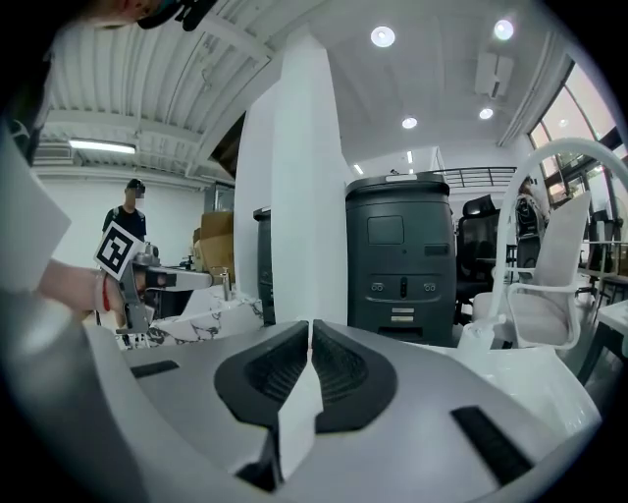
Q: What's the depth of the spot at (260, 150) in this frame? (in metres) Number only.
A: 1.292
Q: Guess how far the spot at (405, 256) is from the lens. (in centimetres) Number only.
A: 58.0
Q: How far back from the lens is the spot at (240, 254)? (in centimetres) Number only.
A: 120.9
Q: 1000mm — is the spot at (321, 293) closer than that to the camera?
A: Yep
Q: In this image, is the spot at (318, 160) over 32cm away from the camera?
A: Yep
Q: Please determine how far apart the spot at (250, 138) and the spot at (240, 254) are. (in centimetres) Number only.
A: 121.7
